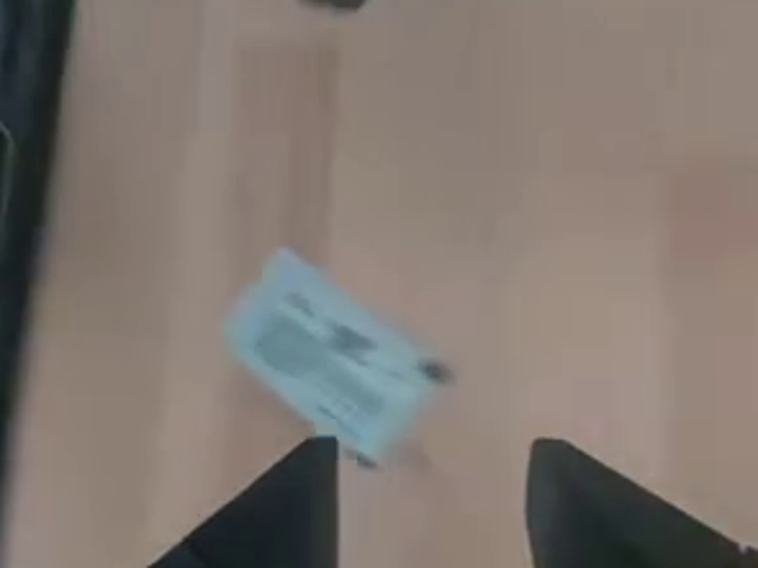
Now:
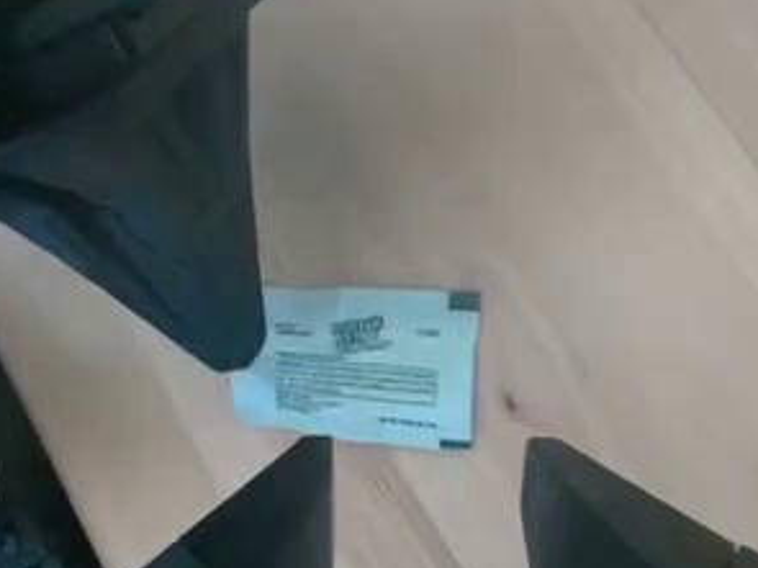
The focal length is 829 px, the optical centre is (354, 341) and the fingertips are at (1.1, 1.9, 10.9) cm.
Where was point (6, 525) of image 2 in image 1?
out of view
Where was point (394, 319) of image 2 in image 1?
[378, 350]
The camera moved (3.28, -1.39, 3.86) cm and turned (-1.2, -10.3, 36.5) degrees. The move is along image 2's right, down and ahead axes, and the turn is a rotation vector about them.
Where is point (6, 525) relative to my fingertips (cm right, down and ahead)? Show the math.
Same point in image 1: out of view, so can't triangulate
Estimated depth ≈ 20.8 cm
Right of the camera = (x - centre x) * depth / focal length = (6 - 354) * 20.8 / 829 = -8.7 cm
Down from the camera = (y - centre y) * depth / focal length = (525 - 341) * 20.8 / 829 = 4.6 cm
Offset = (right, down, depth) - fingertips = (-8.7, 4.6, 20.8) - (1.1, 1.9, 10.9) = (-9.8, 2.7, 9.9) cm
Between the fingers? no
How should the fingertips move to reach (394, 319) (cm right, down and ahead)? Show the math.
Same point in image 1: (378, 350)
Lens distortion: small
With the camera's turn undone = (378, 350) rotated by (1.2, 10.3, -36.5) degrees = (515, 271)
Disparity in x = 515 - 394 = 121 px
Pixels from centre = 515 - 354 = 161 px
Depth = (focal length * move right - pixels from centre * move ahead) / disparity = (829 * 3.28 - 161 * 3.86) / 121 = (2719.12 - 621.46) / 121 = 2097.66 / 121 = 17.3 cm
Right of the camera = (x - centre x) * depth / focal length = (394 - 354) * 17.3 / 829 = 0.8 cm
Down from the camera = (y - centre y) * depth / focal length = (319 - 341) * 17.3 / 829 = -0.5 cm
Offset = (right, down, depth) - fingertips = (0.8, -0.5, 17.3) - (1.1, 1.9, 10.9) = (-0.3, -2.4, 6.4) cm
Between the fingers? no
